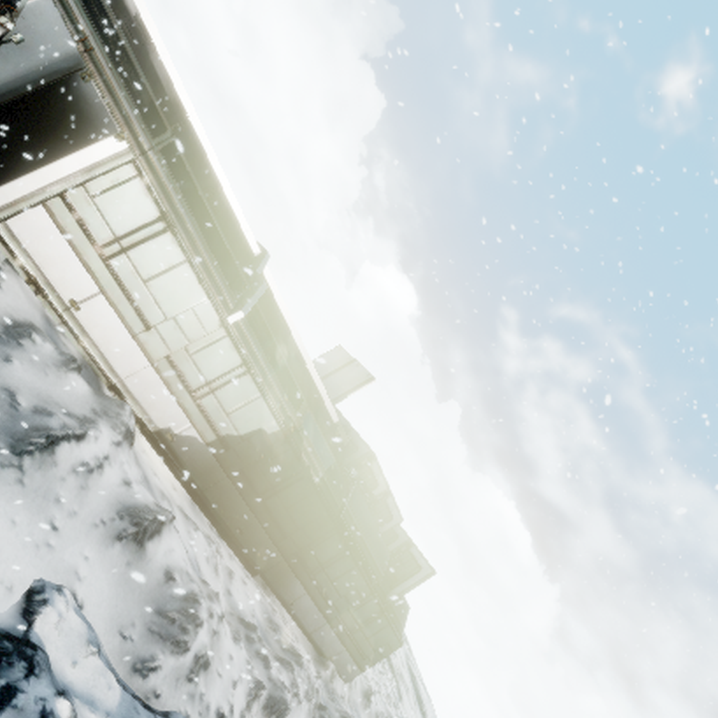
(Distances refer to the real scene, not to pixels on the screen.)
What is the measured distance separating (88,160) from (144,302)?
8.91ft

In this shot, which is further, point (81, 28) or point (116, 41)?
point (116, 41)

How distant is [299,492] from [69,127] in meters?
9.77

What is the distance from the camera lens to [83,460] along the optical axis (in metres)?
8.39

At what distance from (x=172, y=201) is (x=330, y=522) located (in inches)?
377

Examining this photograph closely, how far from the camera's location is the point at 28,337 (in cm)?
901

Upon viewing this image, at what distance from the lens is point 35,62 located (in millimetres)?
9439

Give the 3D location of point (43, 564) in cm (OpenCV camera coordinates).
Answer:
(-401, 262, 687)

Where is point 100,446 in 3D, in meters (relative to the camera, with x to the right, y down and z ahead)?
(-4.18, 1.45, 8.95)

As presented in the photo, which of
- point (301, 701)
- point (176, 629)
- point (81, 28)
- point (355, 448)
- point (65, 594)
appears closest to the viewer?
point (65, 594)

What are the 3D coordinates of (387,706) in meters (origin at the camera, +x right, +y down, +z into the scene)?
(1.49, 19.21, 29.18)

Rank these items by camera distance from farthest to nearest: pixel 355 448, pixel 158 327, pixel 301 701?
pixel 355 448
pixel 301 701
pixel 158 327

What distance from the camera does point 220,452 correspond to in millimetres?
13691

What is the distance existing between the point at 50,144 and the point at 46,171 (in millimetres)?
445

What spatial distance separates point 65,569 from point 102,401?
3415 millimetres

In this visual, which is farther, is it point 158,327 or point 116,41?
point 116,41

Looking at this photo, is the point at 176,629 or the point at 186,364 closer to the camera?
the point at 176,629

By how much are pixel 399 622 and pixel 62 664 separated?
638 inches

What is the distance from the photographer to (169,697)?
784 centimetres

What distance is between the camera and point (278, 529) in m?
15.4

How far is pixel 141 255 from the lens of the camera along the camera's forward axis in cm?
1131

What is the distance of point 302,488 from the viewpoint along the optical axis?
15.2m

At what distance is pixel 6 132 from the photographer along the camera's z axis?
9.87 meters
